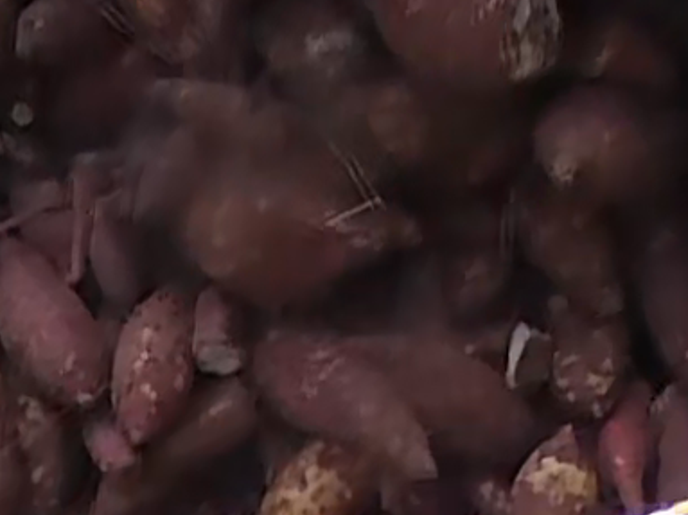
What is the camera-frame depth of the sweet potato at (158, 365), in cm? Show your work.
Edges: (154, 292), (152, 439)
Real size across the line of sight ≈ 8.0 cm
Size in the image = √((154 − 152)² + (439 − 292)²) = 147 px
Focal length ≈ 1110 px
Distance from the camera = focal length × real size ÷ size in the image = 1110 × 8.0 ÷ 147 = 60.4 cm
